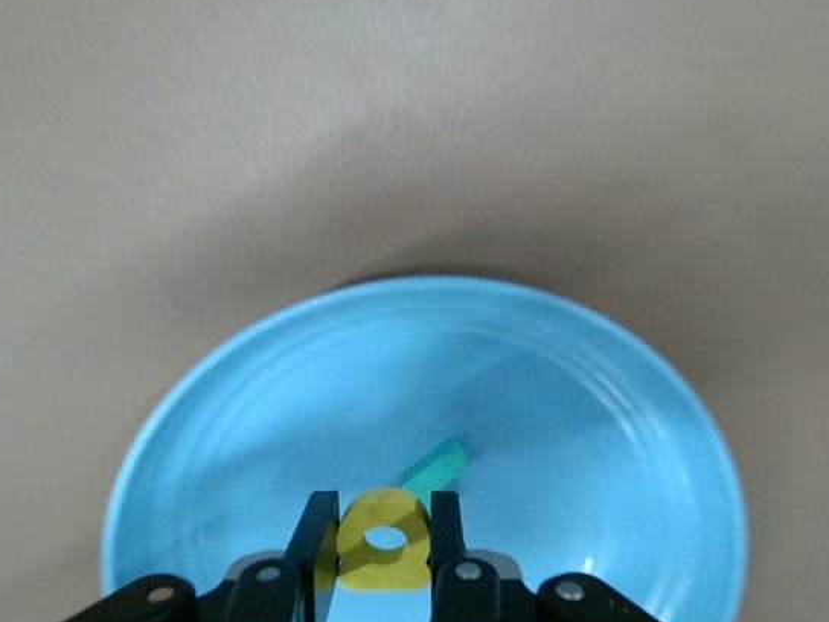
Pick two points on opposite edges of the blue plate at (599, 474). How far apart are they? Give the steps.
Actual size: about 17.3 cm
Edge pixels: (149, 420), (739, 482)
Size in pixels = sqrt((739 - 149)^2 + (482 - 420)^2) = 593 px
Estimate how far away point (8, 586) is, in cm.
20.1
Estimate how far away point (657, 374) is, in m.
0.169
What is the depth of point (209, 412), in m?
0.177
